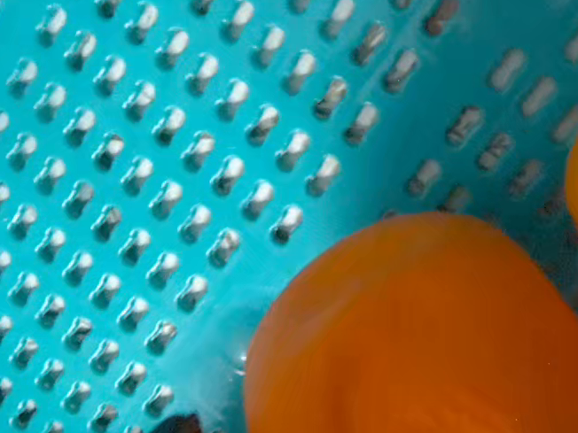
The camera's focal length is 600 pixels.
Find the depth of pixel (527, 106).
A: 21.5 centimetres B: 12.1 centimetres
B
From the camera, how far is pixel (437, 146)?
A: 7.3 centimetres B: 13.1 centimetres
B
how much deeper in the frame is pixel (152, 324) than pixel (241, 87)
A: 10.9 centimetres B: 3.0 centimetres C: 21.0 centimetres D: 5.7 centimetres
B
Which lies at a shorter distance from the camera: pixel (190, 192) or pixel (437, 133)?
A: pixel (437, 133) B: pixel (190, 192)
A
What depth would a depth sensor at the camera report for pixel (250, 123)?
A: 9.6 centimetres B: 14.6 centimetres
B
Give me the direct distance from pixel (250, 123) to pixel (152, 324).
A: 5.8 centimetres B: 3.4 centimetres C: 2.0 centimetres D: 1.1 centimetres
A
